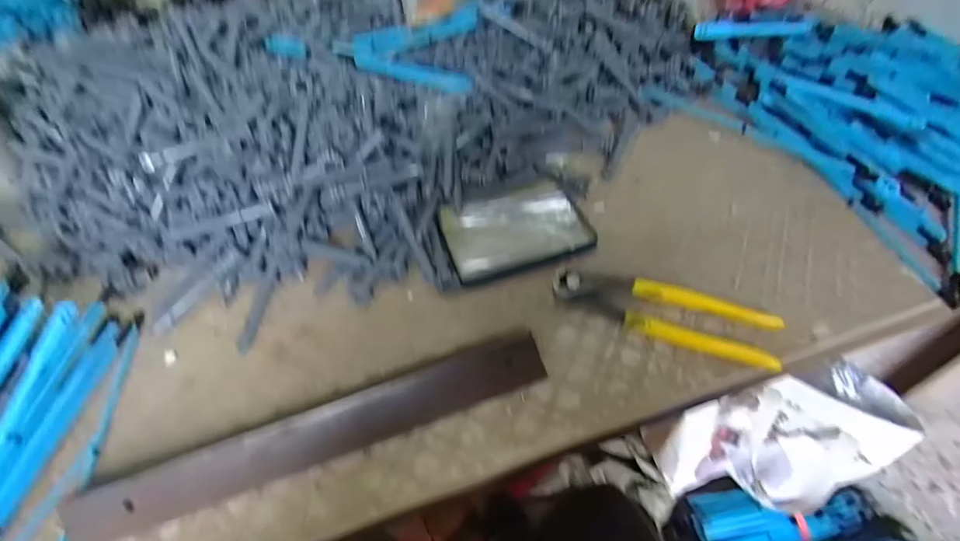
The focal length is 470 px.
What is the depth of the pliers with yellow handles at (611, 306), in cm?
36.3
